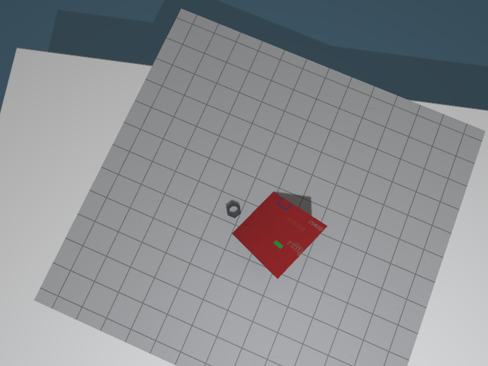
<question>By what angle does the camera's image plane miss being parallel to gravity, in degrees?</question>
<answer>81</answer>
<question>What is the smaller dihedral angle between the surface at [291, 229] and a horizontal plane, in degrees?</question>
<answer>50</answer>
